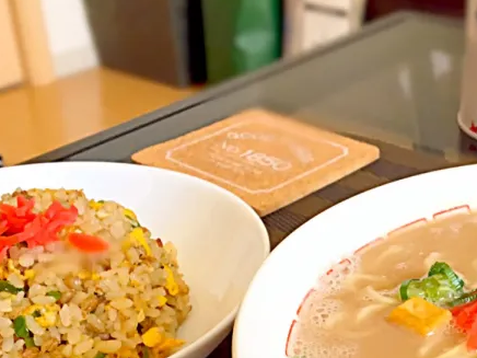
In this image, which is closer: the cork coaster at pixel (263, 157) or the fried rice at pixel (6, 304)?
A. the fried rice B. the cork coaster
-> A.
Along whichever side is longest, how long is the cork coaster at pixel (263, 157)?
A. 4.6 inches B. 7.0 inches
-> A.
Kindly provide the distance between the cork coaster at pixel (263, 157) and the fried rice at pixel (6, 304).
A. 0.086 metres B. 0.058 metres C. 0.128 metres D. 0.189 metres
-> D.
